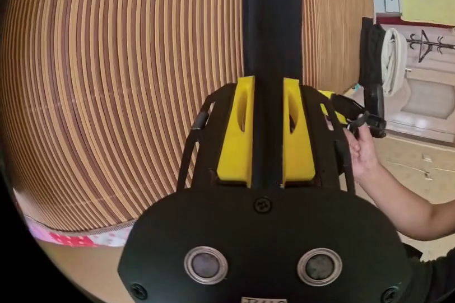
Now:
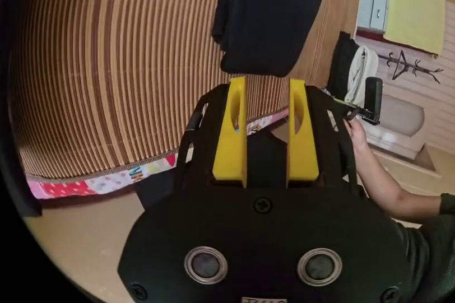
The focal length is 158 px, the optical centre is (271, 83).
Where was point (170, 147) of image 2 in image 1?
hidden
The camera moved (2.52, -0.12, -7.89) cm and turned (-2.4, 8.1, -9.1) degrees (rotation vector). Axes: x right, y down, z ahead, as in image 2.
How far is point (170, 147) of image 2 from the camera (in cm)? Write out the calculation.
In image 1: hidden, so can't triangulate
Depth by eye ≈ 23.9 cm
